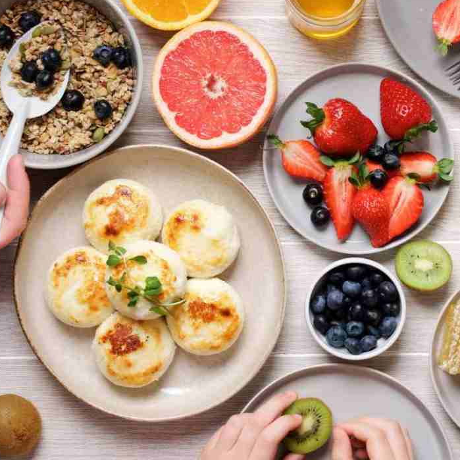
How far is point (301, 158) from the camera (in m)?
0.795
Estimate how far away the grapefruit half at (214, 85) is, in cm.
78.1
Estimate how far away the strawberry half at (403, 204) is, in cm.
78.6
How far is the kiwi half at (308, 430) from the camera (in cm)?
78.2
